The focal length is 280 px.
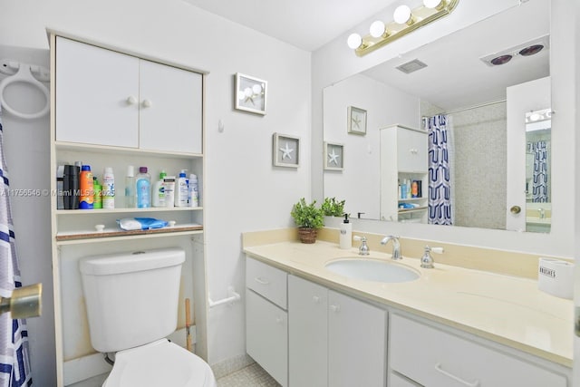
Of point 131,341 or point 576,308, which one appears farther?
point 131,341

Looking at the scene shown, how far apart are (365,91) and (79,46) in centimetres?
148

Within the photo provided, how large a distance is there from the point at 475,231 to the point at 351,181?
2.57ft

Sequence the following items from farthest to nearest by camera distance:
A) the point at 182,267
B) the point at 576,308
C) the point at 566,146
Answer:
the point at 182,267 > the point at 566,146 > the point at 576,308

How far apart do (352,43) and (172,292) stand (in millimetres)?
1762

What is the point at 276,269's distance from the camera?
149cm

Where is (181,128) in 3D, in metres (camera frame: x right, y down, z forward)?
(-0.54, -0.33, 1.40)

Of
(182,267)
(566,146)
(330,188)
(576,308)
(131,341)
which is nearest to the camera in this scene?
(576,308)

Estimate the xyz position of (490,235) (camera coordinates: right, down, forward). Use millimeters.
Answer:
(895, 186, 1245)

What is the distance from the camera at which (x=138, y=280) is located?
1.30m

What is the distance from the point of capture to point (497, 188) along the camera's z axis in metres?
1.23

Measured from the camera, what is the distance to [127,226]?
1.28 metres

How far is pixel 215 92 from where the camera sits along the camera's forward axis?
1.69m

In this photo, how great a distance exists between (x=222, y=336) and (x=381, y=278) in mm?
1035

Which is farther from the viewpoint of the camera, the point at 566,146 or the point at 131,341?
the point at 131,341

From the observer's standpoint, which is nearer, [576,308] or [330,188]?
[576,308]

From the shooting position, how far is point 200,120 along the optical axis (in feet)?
4.78

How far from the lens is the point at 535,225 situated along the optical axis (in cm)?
113

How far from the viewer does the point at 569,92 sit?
1044mm

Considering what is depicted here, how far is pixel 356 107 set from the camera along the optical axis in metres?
1.82

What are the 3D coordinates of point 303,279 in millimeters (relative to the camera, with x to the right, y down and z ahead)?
(62, 409, 1326)

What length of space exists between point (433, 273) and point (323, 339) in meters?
0.57

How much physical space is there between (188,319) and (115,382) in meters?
0.50
